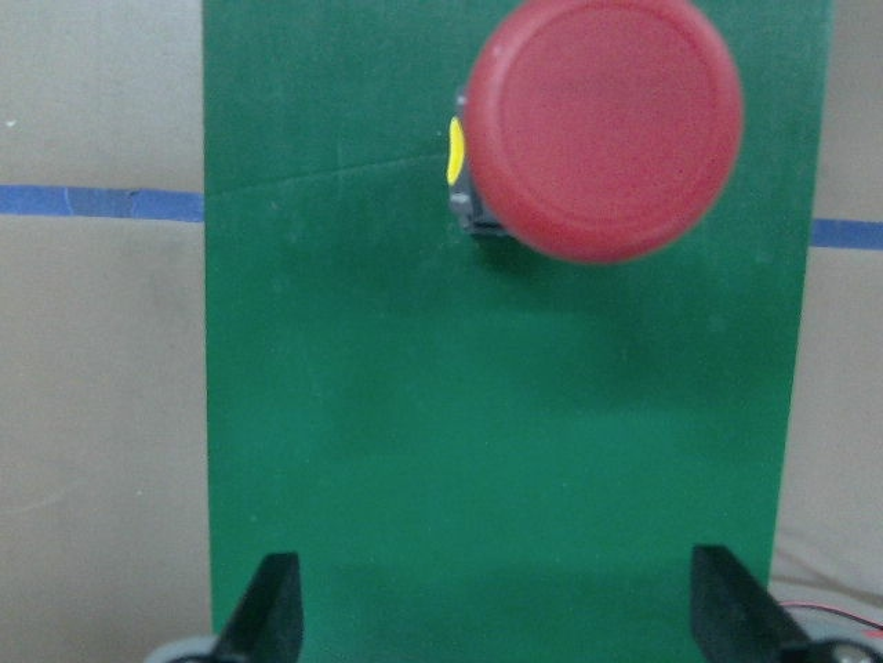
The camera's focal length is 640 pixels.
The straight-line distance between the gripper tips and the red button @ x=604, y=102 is 4.4 inches.
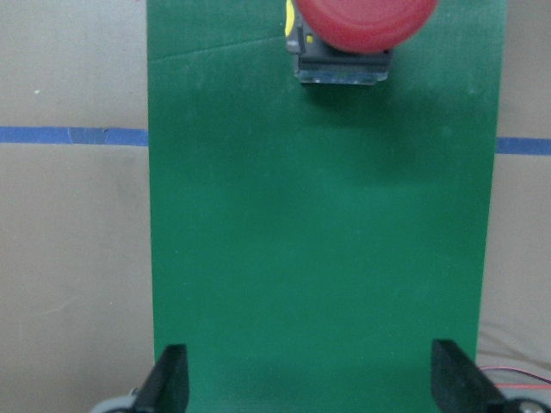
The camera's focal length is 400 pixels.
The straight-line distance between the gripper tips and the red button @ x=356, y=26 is 4.7 inches.
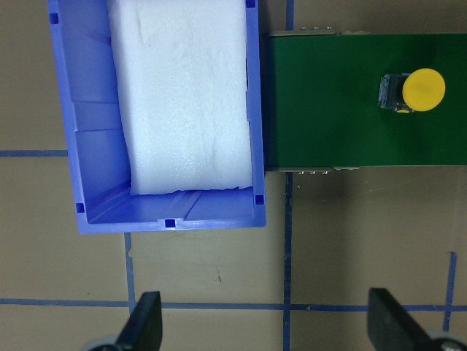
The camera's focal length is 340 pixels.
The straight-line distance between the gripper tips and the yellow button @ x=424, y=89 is 10.4 inches.
